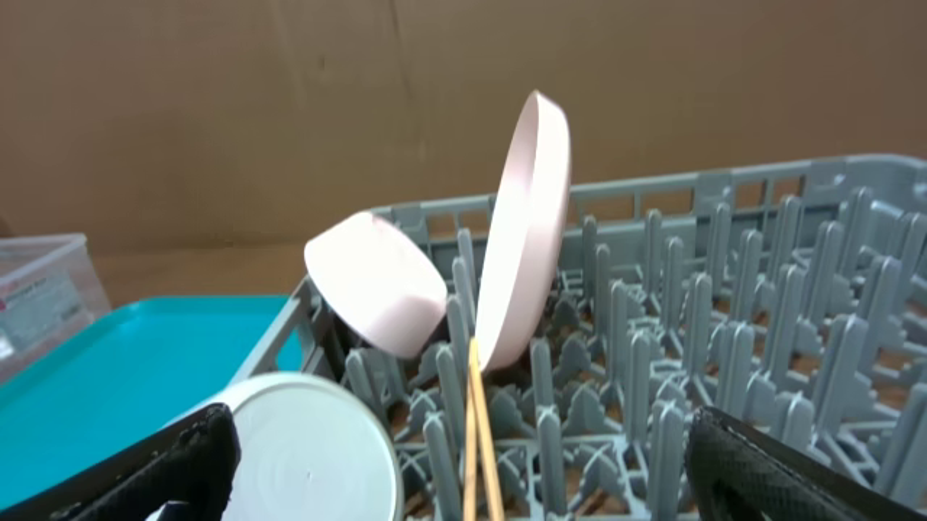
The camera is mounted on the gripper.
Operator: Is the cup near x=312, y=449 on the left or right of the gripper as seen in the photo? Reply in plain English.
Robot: left
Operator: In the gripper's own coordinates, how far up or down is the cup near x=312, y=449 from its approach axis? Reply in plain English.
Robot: A correction of 0.087m down.
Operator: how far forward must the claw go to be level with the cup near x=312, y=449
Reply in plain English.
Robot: Around 0.077m to go.
